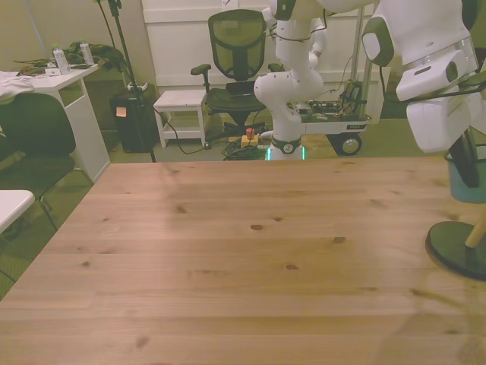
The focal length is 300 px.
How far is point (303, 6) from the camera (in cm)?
78.1
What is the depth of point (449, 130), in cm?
41.2
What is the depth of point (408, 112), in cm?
42.6
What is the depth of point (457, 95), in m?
0.448
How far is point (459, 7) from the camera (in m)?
0.405
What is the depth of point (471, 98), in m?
0.476
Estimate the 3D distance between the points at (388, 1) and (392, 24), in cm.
3.3
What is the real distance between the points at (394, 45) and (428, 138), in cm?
16.7
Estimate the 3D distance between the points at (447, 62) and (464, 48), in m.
0.035
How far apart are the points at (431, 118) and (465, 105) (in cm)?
10.4
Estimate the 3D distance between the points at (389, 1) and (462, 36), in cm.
11.0
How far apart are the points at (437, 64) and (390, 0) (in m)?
0.116
